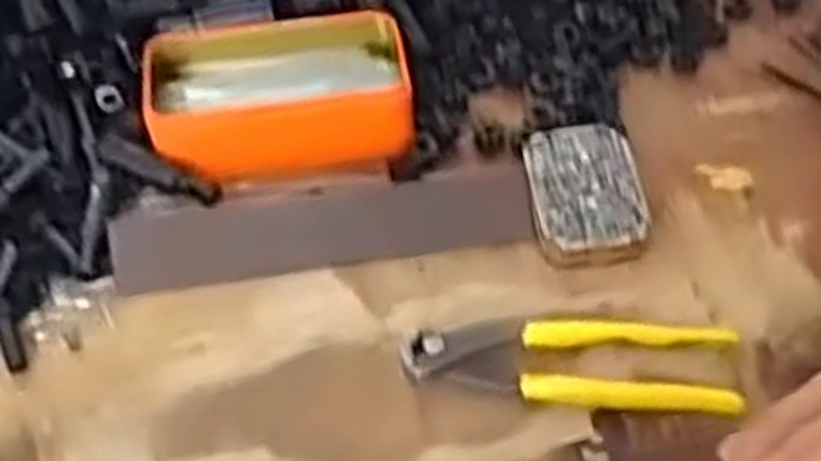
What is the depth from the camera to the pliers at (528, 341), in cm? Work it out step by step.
Edges: (407, 339), (737, 346)
Actual size across the view ~ 16.6 cm
Size in the image = sqrt((737 - 407)**2 + (346 - 339)**2) = 330 px
Focal length ~ 1200 px
Distance = focal length * actual size / size in the image = 1200 * 16.6 / 330 = 60.4 cm
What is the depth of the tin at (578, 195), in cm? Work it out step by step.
Edges: (590, 124), (590, 264)
Actual size across the view ~ 7.8 cm
Size in the image = 264 - 124 = 140 px
Distance = focal length * actual size / size in the image = 1200 * 7.8 / 140 = 66.9 cm
